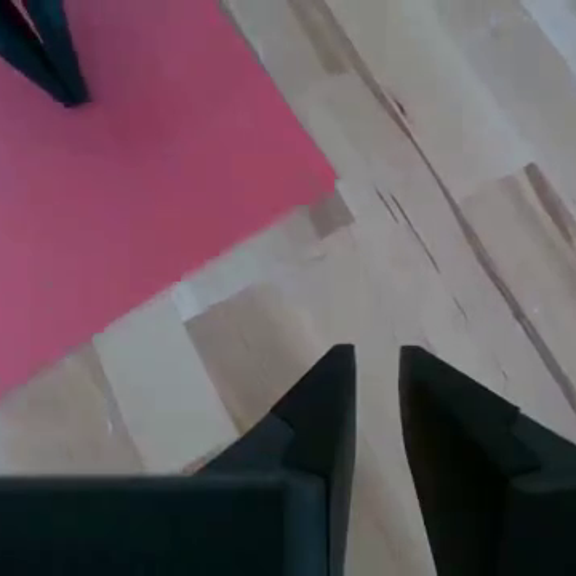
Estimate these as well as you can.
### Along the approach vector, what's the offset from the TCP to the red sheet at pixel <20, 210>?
5.2 inches along the approach axis.

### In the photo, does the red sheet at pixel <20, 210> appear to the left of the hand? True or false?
true

